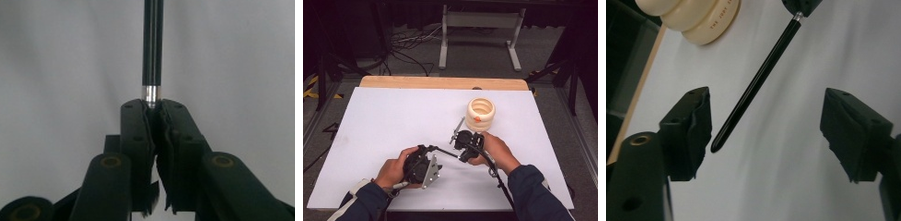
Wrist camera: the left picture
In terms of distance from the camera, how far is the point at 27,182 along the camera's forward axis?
15.1 centimetres

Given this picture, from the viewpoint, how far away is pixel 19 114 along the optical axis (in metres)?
0.146

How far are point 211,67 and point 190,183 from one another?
9.2 cm

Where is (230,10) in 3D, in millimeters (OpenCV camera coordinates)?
(47, -56, 146)

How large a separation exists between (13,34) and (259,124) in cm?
15.2

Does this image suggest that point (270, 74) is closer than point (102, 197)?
No

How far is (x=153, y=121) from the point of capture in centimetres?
8.9

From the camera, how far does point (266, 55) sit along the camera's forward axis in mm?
150

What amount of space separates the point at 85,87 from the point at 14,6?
6.1 cm

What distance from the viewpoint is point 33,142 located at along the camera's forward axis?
0.486 feet

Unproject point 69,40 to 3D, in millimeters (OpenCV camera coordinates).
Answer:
(-45, -40, 143)

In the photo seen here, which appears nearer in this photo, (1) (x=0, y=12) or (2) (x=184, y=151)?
(2) (x=184, y=151)

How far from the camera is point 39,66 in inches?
5.66

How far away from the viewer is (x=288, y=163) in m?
0.158

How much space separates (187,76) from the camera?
14.9 cm

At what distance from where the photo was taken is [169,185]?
0.075m

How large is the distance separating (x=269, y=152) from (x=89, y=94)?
0.111 metres

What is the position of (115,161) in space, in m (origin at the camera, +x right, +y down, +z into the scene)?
(-0.008, 0.013, 0.065)

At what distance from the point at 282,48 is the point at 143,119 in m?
0.110

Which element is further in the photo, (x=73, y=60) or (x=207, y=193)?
(x=73, y=60)

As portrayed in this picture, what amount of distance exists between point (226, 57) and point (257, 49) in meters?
0.018
